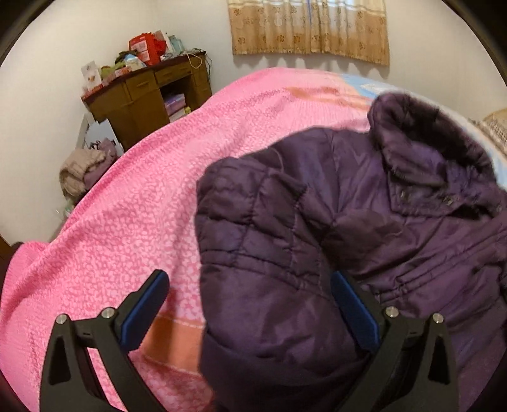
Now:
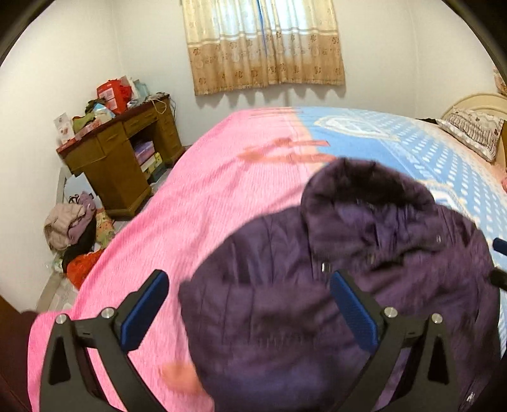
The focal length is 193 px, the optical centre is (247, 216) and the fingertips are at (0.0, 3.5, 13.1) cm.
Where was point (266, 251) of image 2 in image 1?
[328, 163]
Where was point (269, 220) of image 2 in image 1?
[330, 132]
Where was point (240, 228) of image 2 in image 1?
[292, 135]
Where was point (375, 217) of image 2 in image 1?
[444, 161]
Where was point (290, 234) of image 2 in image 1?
[358, 147]
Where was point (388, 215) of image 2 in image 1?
[451, 170]
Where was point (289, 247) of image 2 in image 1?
[358, 162]
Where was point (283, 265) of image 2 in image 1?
[352, 182]
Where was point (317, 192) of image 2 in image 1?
[389, 108]
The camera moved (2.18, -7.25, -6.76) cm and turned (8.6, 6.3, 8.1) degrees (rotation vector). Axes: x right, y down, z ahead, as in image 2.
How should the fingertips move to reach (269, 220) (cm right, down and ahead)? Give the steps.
Same point in image 1: (330, 132)
Lens distortion: too large to triangulate
Depth by eye ≈ 25.2 cm
Right of the camera = (x − centre x) × depth / focal length = (269 − 247) × 25.2 / 193 = 2.9 cm
Down from the camera = (y − centre y) × depth / focal length = (220 − 216) × 25.2 / 193 = 0.5 cm
Offset = (right, down, depth) − fingertips = (2.9, 0.5, 25.2) − (0.0, 3.5, 13.1) = (2.9, -3.0, 12.1) cm
Between the fingers? no
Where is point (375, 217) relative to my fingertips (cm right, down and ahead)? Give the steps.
Same point in image 1: (444, 161)
Lens distortion: too large to triangulate
Depth by eye ≈ 23.0 cm
Right of the camera ≈ 18.1 cm
Down from the camera ≈ 0.1 cm
Offset = (right, down, depth) − fingertips = (18.1, 0.1, 23.0) − (0.0, 3.5, 13.1) = (18.1, -3.4, 9.9) cm
Between the fingers? no
